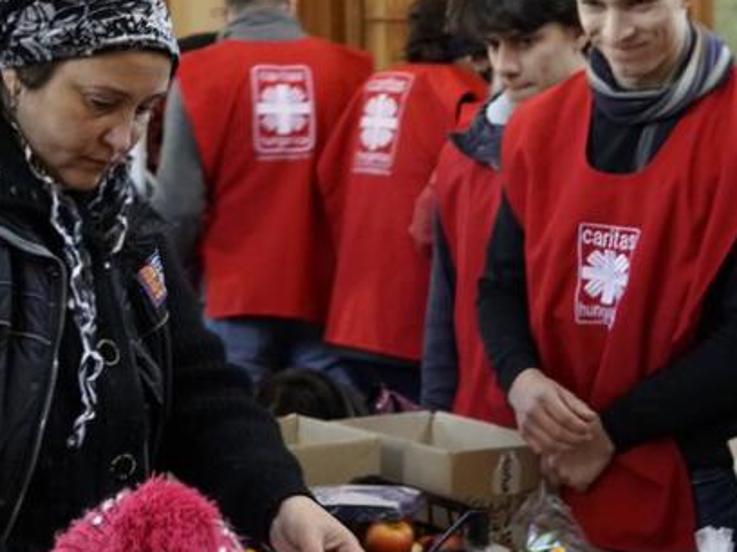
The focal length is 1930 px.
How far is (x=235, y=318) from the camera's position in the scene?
194 inches

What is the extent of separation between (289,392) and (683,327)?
87 centimetres

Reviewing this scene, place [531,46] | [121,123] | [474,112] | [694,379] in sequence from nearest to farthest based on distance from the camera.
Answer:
[121,123] → [694,379] → [531,46] → [474,112]

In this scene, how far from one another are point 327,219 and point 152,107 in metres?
3.02

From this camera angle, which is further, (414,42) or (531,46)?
(414,42)

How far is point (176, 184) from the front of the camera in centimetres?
490

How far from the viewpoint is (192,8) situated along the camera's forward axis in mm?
8979

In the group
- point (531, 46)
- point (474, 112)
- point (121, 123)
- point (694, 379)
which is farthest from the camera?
point (474, 112)

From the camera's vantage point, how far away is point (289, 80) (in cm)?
488

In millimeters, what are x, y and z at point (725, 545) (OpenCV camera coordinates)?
(442, 335, 2379)

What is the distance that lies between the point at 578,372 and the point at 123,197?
43.0 inches

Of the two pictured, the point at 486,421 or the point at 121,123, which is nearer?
the point at 121,123

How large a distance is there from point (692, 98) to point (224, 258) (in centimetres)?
231

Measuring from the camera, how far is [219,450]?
6.92 ft

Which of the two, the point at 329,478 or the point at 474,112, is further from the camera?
the point at 474,112

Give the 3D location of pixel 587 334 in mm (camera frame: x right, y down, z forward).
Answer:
(325, 87, 2850)

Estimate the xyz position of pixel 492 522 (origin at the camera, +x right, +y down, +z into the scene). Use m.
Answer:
(0.18, 0.36, 2.81)

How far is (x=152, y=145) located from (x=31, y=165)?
3952 millimetres

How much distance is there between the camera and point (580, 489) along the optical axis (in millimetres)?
2851

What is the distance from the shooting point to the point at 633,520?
9.22ft

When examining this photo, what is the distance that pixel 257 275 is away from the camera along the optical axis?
4.87m

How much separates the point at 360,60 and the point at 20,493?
3.30 meters

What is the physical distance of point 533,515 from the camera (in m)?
2.79
